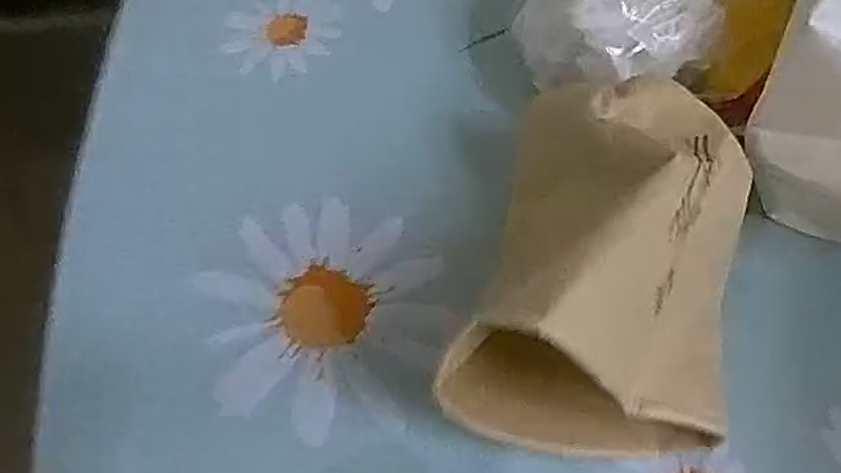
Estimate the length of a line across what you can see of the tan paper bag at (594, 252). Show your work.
Actual size ≈ 8.8 cm
Opposite edges: (575, 453), (611, 86)
Size in pixels = sqrt((611 - 575)^2 + (453 - 86)^2) = 369 px
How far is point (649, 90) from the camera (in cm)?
18.7
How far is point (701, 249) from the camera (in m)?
0.184
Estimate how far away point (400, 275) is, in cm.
20.9
